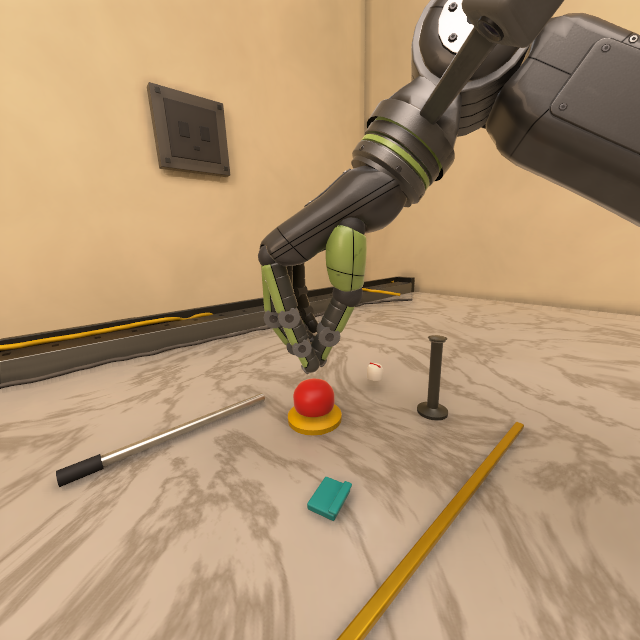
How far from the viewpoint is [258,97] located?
1.163m

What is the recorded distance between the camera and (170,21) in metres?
0.938

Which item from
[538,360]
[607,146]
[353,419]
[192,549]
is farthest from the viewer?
[538,360]

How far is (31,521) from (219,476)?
0.570ft

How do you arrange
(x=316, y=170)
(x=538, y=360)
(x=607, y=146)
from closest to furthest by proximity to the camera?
1. (x=607, y=146)
2. (x=538, y=360)
3. (x=316, y=170)

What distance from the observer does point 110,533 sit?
267mm

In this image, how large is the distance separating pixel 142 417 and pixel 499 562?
1.561 ft

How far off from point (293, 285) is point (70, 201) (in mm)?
979

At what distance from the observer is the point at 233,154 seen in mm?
1137

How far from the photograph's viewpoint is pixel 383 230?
1.587 metres

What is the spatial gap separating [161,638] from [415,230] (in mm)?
1529

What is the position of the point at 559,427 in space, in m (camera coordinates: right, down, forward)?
(0.325, 0.146, 0.394)

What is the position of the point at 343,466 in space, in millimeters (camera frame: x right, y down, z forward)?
(27, 171, 338)

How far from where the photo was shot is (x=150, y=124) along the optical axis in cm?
94.9

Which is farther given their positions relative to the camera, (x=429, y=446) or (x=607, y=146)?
(x=429, y=446)

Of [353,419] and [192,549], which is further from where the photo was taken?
[353,419]

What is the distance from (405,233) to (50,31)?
140.1cm

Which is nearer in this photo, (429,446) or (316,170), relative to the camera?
(429,446)

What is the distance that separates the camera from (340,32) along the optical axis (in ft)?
4.466

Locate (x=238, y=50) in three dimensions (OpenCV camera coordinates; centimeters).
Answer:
(-30.5, -100.9, 108.5)

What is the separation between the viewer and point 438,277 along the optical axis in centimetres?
140.0

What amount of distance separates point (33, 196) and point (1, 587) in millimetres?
968

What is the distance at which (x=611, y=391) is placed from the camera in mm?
480
